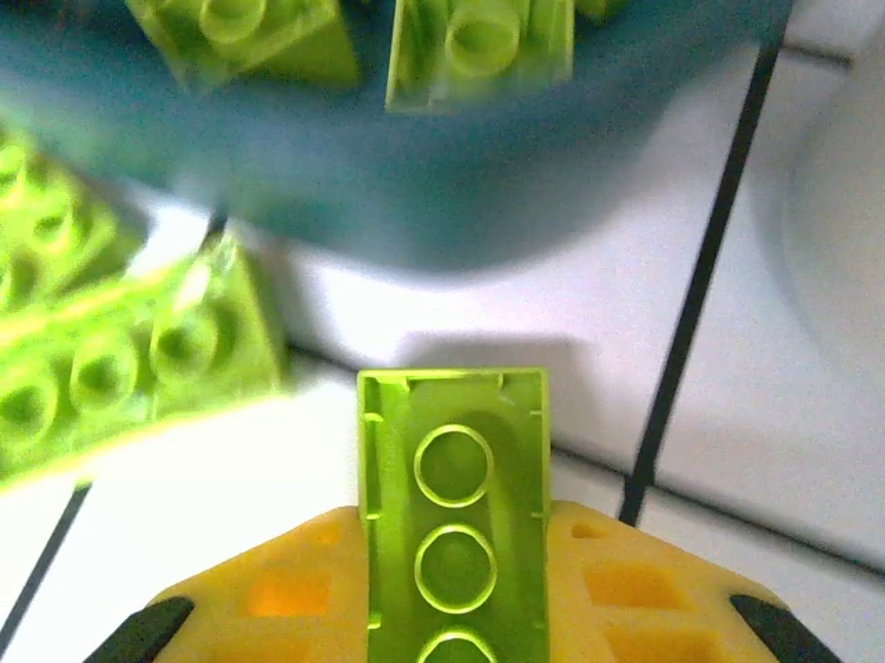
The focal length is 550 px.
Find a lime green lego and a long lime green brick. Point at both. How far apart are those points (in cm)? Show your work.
Lime green lego: at (213, 42), depth ≈ 10.3 cm
Long lime green brick: at (452, 441), depth ≈ 9.1 cm
Offset in the image plane ≈ 8.7 cm
Depth offset = 10.3 − 9.1 = 1.2 cm
Distance = √(offset in the image plane² + depth offset²) = √(8.7² + 1.2²) = 8.8 cm
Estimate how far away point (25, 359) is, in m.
0.104
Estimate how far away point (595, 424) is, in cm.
10.2
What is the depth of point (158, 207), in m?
0.120
